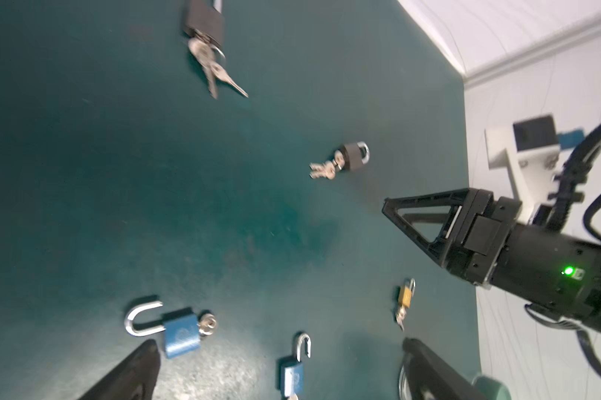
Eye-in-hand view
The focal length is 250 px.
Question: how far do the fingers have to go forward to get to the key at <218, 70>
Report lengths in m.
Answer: Around 0.201 m to go.

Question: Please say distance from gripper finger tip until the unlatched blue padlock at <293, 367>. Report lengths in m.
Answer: 0.177 m in a straight line.

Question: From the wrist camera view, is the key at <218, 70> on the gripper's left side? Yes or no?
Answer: yes

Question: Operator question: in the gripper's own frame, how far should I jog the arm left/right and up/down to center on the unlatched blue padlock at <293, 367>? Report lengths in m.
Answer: It's 0.015 m to the right and 0.149 m down.

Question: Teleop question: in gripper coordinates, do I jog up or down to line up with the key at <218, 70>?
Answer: In the gripper frame, pointing straight at the key at <218, 70> requires the gripper to move up.

